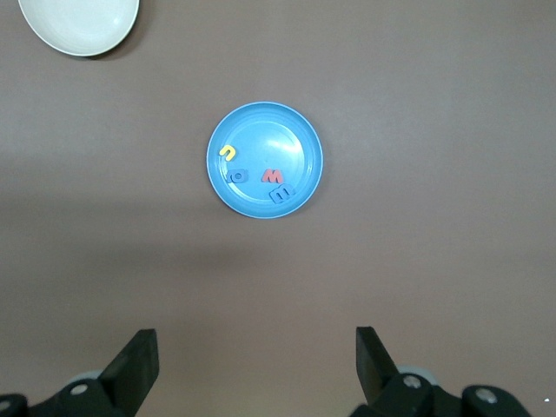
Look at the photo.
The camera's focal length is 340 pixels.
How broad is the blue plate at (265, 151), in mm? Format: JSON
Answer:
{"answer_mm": 198}
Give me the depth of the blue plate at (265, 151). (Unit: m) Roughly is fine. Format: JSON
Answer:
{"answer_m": 0.59}
